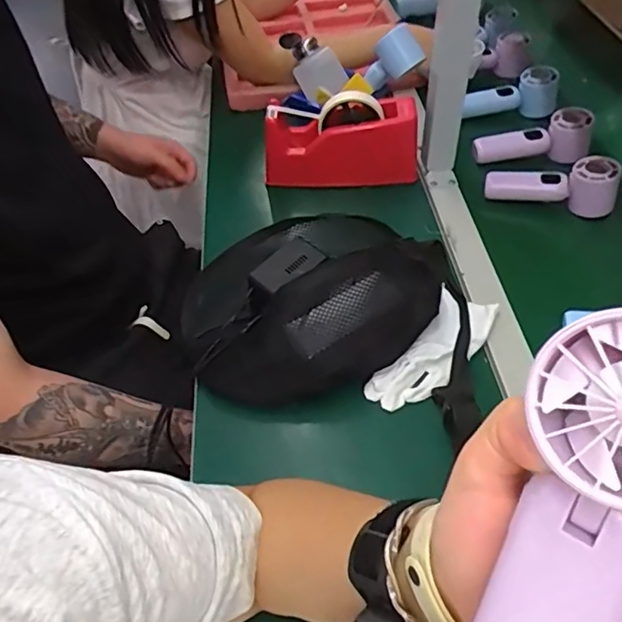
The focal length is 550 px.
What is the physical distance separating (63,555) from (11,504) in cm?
3.1

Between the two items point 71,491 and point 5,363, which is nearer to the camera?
point 71,491

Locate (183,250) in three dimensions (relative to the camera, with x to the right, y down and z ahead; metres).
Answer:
(-0.200, -0.095, 0.865)

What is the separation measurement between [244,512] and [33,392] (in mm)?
267

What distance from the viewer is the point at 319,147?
27.94 inches

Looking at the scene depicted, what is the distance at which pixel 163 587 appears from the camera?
0.287 m

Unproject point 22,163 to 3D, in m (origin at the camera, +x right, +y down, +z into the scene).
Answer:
(-0.276, -0.141, 0.529)

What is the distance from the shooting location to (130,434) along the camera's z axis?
0.560 m

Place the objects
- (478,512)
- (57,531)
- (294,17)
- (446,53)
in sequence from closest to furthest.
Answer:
(478,512) < (57,531) < (446,53) < (294,17)

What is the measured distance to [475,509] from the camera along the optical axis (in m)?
0.207

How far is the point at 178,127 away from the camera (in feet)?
2.992

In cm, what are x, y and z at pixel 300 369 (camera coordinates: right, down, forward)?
(-0.9, 5.4, 51.4)

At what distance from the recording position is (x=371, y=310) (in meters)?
0.529

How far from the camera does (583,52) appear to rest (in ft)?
3.514

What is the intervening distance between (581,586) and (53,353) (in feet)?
1.906

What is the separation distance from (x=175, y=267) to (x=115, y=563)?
1.955ft

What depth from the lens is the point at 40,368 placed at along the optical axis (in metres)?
0.540

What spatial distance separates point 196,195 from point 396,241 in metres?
0.561

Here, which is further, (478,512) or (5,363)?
(5,363)

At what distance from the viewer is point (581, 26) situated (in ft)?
3.542

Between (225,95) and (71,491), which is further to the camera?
(225,95)

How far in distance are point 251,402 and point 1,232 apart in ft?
0.925

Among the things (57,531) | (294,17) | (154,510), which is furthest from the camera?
(294,17)
